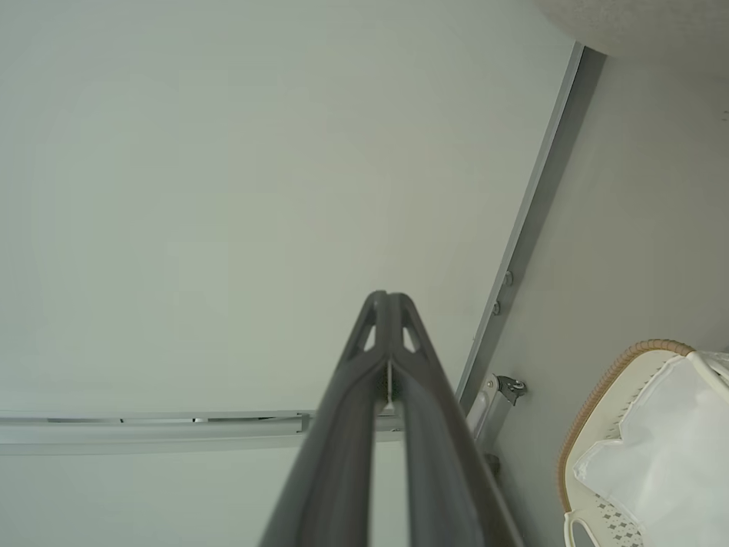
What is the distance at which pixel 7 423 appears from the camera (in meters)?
0.832

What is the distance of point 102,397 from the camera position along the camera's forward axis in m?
0.898

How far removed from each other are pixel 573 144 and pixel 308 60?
0.524 meters

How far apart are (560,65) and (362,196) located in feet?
1.323

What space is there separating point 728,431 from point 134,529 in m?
0.936

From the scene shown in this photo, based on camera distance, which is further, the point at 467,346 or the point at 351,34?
the point at 467,346

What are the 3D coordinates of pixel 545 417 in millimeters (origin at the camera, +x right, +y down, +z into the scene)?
(372, 296, 761)

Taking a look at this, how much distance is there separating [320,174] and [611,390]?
0.547m

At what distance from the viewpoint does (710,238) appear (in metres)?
0.455

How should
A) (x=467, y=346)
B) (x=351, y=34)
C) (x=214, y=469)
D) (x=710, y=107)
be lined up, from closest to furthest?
(x=710, y=107)
(x=351, y=34)
(x=214, y=469)
(x=467, y=346)

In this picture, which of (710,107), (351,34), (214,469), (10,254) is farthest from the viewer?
(214,469)

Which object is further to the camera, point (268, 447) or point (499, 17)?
point (268, 447)

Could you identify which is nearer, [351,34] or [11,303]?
[351,34]

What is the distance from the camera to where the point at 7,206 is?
0.644 metres

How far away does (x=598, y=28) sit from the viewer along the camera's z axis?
0.302 meters

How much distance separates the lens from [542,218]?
81.2 cm

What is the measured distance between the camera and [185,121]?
0.612 metres

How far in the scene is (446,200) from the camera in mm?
730

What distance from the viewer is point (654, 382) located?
416mm

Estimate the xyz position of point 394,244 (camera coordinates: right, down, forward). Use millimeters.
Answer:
(62, -59, 771)

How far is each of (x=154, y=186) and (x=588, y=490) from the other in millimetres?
814

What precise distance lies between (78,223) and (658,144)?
96.1 centimetres

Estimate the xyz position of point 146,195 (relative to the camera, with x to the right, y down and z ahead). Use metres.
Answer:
(-0.381, -0.137, 0.665)
